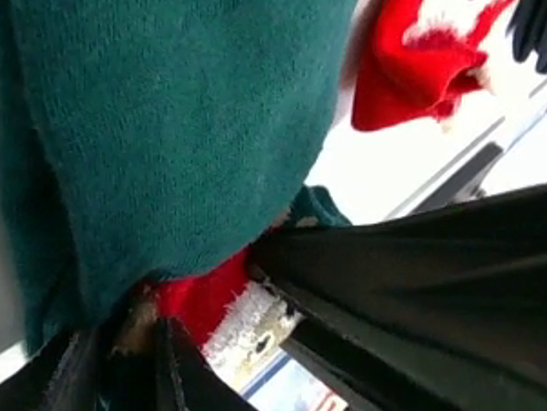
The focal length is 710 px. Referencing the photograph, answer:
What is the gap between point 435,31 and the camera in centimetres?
20.3

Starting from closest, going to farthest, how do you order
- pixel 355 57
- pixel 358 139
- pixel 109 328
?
1. pixel 109 328
2. pixel 355 57
3. pixel 358 139

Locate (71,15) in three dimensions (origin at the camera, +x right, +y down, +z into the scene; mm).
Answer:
(-26, -24, 89)

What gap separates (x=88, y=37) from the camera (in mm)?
93

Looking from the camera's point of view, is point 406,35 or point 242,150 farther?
point 406,35

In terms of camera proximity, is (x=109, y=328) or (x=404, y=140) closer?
(x=109, y=328)

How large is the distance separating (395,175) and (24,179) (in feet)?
0.85

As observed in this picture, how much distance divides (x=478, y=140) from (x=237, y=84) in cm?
38.7

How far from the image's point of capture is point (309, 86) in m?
0.15

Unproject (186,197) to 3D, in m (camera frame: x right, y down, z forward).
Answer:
(-0.016, -0.002, 0.131)

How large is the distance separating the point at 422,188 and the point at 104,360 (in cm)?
31.7

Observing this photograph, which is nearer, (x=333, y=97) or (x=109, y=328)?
(x=109, y=328)

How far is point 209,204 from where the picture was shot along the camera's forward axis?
0.14 metres

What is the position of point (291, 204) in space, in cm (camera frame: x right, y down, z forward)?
(0.4, 0.0, 17.9)

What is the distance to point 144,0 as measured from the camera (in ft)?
0.32

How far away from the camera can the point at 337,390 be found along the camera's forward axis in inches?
6.55

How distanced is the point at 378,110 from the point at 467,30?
0.04 m

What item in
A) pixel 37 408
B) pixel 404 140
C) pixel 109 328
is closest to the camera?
pixel 37 408

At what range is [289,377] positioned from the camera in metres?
0.45

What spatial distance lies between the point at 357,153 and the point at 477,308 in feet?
0.39

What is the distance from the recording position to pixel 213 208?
141 millimetres

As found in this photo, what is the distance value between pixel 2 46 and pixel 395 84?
0.13m

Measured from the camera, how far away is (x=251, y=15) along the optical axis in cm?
12.2
